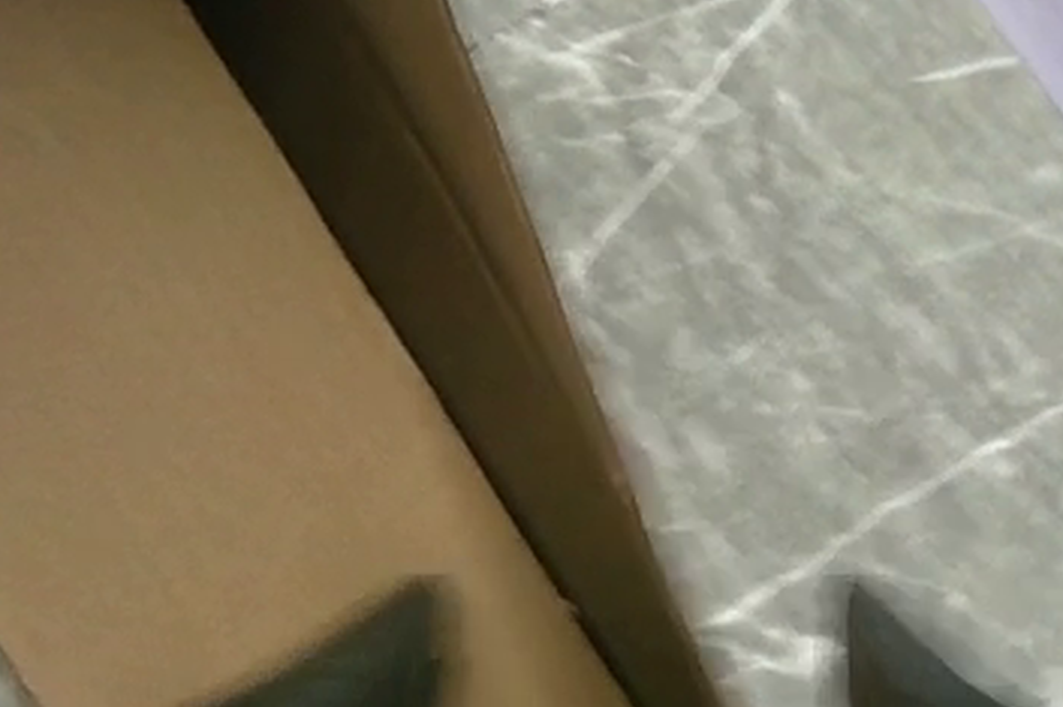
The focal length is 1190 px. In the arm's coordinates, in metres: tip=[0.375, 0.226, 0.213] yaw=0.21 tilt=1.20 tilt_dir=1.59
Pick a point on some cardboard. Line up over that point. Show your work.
Cardboard: pixel (134, 392)
Spot straight below the gripper: (619, 612)
Error right in the image ~ -0.060 m
Error up in the image ~ 0.022 m
Image right, in the arm's axes = (cos(yaw), sin(yaw)) = (cos(0.21), sin(0.21)) = (0.978, 0.208)
Image up, in the arm's axes = (-sin(yaw), cos(yaw)) = (-0.208, 0.978)
Move = error right * image right + error up * image up = -0.060 * (0.978, 0.208) + 0.022 * (-0.208, 0.978) = (-0.063, 0.009) m
Goal = tip + move = (0.375, 0.226) + (-0.063, 0.009) = (0.312, 0.235) m
Distance to move = sqrt((-0.063)**2 + 0.009**2) = 0.064 m
Lined up already (within 0.02 m)? 0.064 >= 0.02, so no
